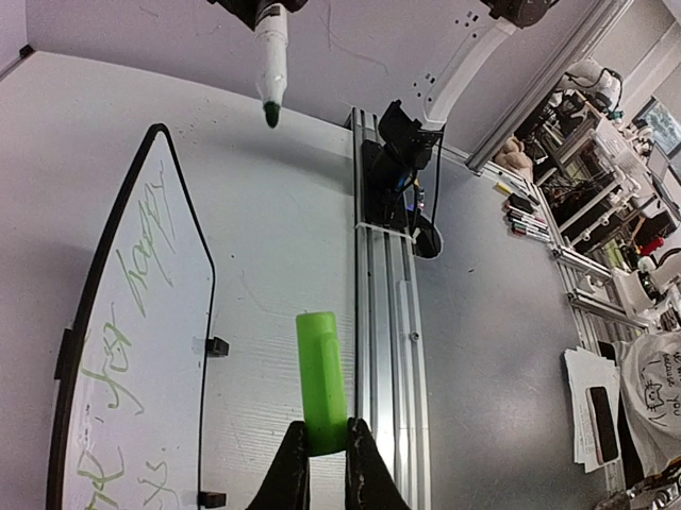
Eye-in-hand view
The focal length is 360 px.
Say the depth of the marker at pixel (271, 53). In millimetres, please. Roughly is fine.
approximately 88 mm
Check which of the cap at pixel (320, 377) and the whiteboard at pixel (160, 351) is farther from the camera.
the whiteboard
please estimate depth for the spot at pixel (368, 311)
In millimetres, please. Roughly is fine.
approximately 459 mm
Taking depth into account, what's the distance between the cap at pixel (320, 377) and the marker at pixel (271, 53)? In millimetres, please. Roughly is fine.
approximately 88 mm
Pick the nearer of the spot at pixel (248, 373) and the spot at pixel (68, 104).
the spot at pixel (248, 373)
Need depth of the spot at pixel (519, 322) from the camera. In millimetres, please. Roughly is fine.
approximately 563 mm
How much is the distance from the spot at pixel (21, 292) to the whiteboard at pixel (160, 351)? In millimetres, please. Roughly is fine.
approximately 235 mm
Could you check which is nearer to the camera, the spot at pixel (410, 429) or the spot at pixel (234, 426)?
the spot at pixel (234, 426)
